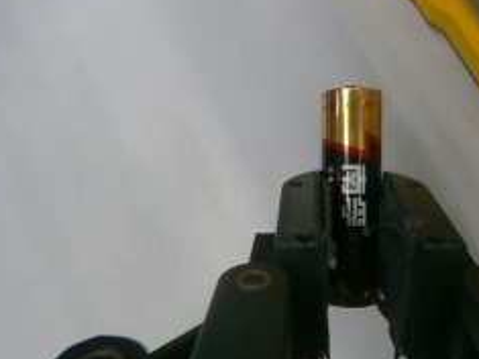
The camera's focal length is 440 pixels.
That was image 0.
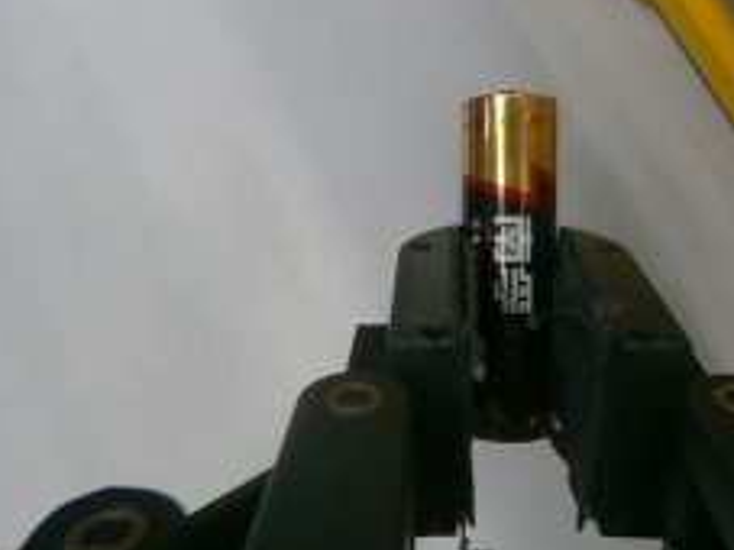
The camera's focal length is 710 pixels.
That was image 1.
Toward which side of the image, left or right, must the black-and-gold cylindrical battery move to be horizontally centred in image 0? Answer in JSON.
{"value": "left"}
